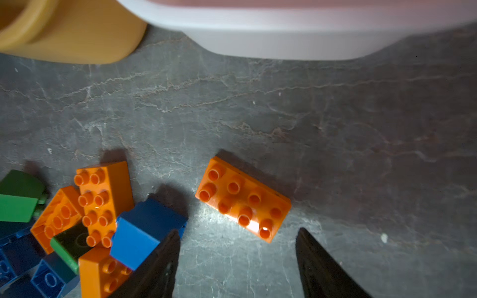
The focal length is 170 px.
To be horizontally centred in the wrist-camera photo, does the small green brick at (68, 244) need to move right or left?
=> right
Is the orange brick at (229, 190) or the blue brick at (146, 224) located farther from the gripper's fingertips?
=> blue brick
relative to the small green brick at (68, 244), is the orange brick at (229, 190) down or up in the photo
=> up
